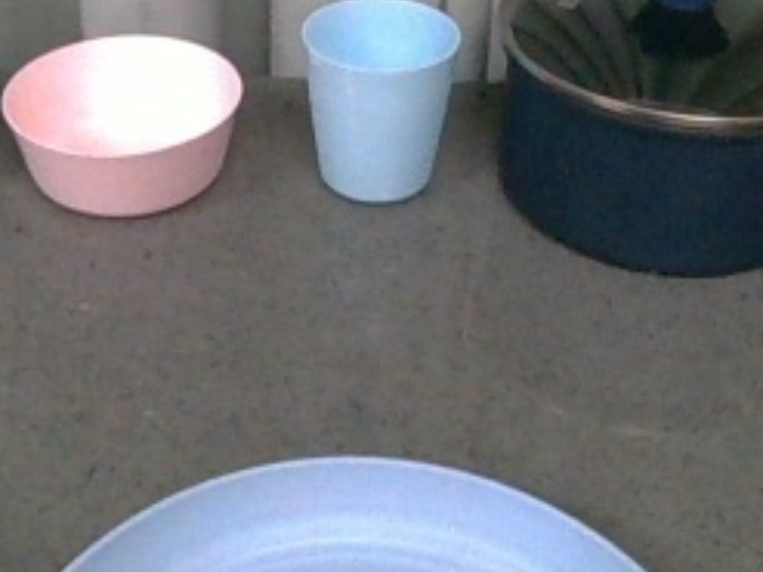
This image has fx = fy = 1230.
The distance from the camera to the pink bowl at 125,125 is 25.6in.
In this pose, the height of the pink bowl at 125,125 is 1.7in.
